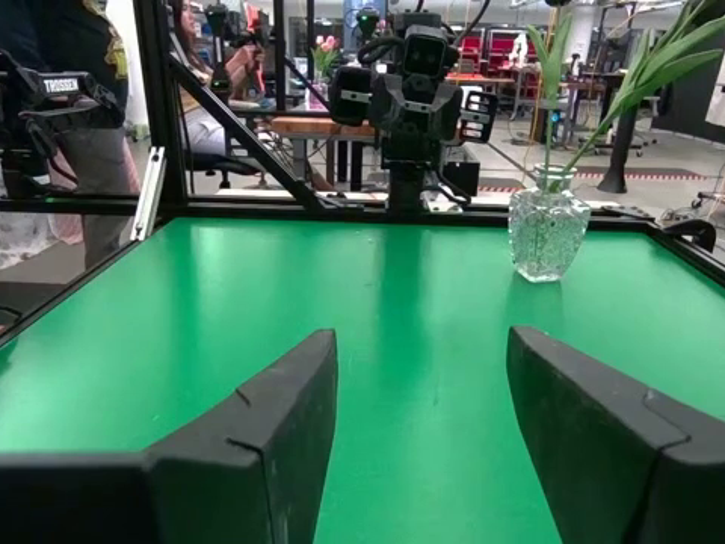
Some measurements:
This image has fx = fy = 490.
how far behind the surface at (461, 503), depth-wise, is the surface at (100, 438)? about 0.056 metres
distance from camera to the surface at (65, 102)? about 0.834 metres
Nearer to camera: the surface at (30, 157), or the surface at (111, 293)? the surface at (111, 293)
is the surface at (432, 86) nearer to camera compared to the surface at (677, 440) no
